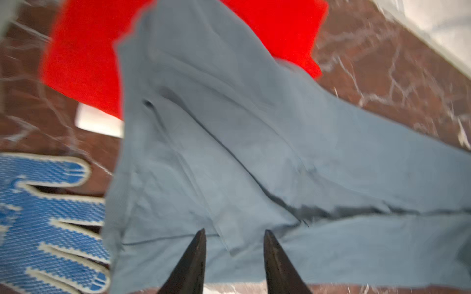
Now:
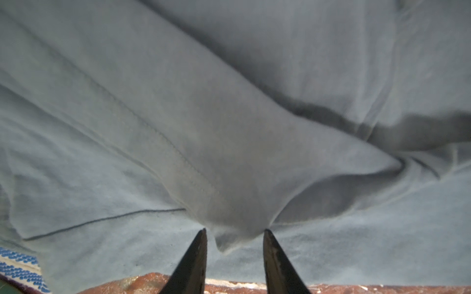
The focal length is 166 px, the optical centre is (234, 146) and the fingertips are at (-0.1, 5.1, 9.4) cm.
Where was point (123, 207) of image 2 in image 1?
[180, 231]
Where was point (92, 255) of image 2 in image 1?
[150, 262]
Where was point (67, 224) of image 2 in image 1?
[148, 238]
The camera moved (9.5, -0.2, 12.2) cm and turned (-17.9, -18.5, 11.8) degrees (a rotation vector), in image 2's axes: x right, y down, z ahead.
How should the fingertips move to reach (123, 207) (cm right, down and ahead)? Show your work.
Match in image 1: (180, 231)
Lens distortion: small
Corrected for the turn = (180, 231) rotated by (17.9, 18.5, -11.8) degrees = (249, 174)
Disparity in x = 249 - 123 = 126 px
Pixels from centre = 249 - 234 = 15 px
Depth = (focal length * move right - pixels from centre * move ahead) / disparity = (166 * 9.5 - 15 * 12.2) / 126 = (1577 - 183) / 126 = 1394 / 126 = 11.1 cm
Right of the camera: about -7.5 cm
Down from the camera: about 3.8 cm
From the fingertips = (right, down, depth) - fingertips = (-7.5, 3.8, 11.1) - (-0.1, 5.1, 9.4) = (-7.4, -1.3, 1.7) cm
Between the fingers? no
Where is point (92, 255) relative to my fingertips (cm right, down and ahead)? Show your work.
Match in image 1: (150, 262)
Lens distortion: small
Corrected for the turn = (150, 262) rotated by (17.9, 18.5, -11.8) degrees = (232, 198)
Disparity in x = 232 - 92 = 140 px
Pixels from centre = 232 - 234 = -2 px
Depth = (focal length * move right - pixels from centre * move ahead) / disparity = (166 * 9.5 - (-2) * 12.2) / 140 = (1577 - (-24.4)) / 140 = 1601.4 / 140 = 11.4 cm
Right of the camera: about -9.8 cm
Down from the camera: about 7.1 cm
From the fingertips = (right, down, depth) - fingertips = (-9.8, 7.1, 11.4) - (-0.1, 5.1, 9.4) = (-9.7, 2.0, 2.0) cm
Between the fingers? no
